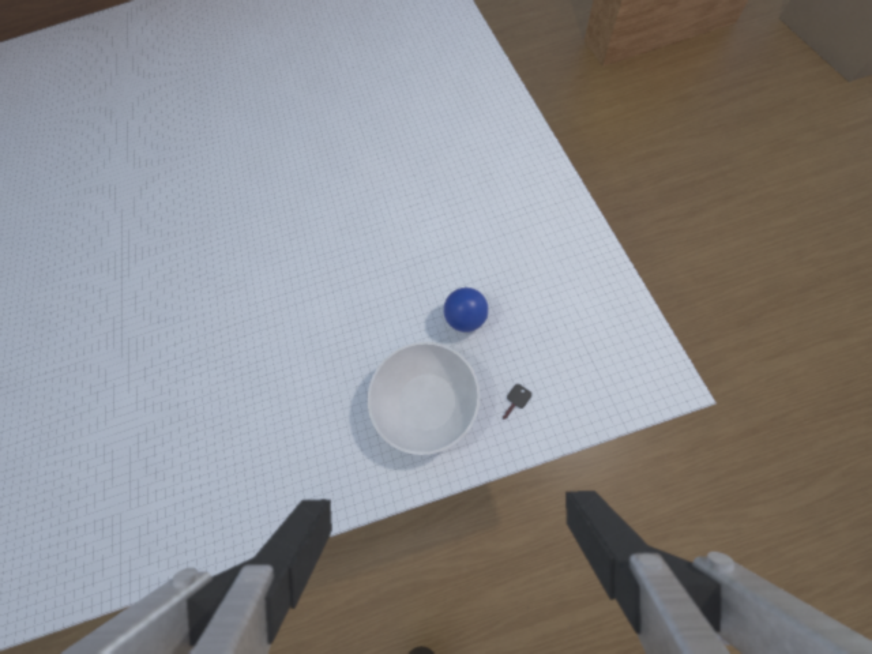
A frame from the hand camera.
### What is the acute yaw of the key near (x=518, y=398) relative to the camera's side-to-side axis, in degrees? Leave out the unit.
52

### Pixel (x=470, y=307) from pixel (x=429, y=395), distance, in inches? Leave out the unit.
4.7

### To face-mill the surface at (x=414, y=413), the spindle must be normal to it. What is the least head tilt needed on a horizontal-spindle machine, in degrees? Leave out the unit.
89

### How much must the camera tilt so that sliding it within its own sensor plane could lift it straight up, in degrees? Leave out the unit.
67

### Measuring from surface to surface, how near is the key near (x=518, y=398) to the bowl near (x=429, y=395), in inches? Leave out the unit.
1.6

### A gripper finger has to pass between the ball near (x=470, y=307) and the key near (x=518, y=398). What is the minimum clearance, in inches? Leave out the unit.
3.2

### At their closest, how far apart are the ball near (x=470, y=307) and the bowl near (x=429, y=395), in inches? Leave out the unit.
1.1

